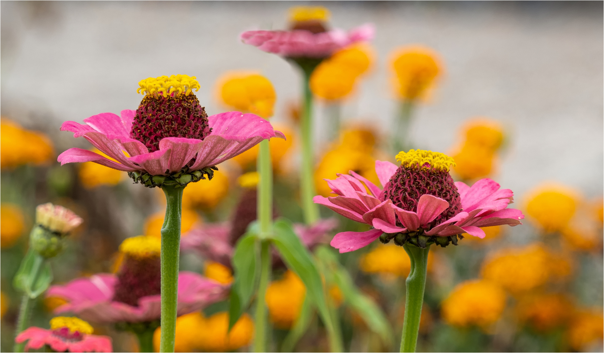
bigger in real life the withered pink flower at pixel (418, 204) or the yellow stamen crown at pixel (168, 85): The withered pink flower.
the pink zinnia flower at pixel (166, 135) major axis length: 2.4 inches.
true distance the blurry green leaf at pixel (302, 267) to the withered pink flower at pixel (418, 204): 3.2 inches.
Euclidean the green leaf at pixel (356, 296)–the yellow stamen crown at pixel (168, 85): 7.2 inches.
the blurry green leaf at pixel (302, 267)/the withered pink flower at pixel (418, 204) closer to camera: The withered pink flower.
